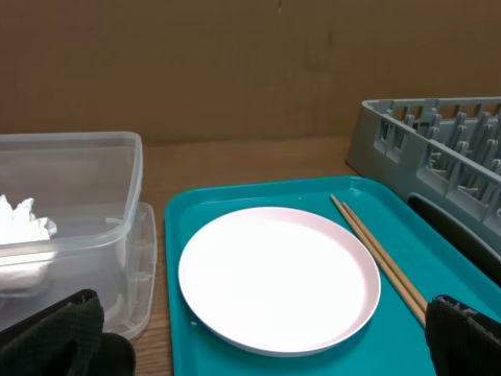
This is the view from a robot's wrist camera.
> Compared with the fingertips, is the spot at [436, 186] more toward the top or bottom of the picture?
Top
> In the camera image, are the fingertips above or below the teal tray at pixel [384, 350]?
Above
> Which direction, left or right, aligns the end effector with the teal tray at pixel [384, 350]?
Right
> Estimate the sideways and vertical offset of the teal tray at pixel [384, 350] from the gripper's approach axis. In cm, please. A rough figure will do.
10 cm right, 16 cm down
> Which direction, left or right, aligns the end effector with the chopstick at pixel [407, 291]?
Right
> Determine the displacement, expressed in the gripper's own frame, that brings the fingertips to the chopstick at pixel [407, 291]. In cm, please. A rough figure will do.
14 cm right, 16 cm down, 18 cm forward
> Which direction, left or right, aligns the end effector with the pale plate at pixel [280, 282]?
Right
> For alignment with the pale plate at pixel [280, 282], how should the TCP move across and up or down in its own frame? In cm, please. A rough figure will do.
1 cm right, 15 cm down
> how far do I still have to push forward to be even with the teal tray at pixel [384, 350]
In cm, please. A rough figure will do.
12 cm
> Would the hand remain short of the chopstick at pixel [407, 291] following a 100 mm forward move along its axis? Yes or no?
Yes
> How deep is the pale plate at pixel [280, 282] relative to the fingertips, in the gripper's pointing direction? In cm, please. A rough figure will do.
18 cm
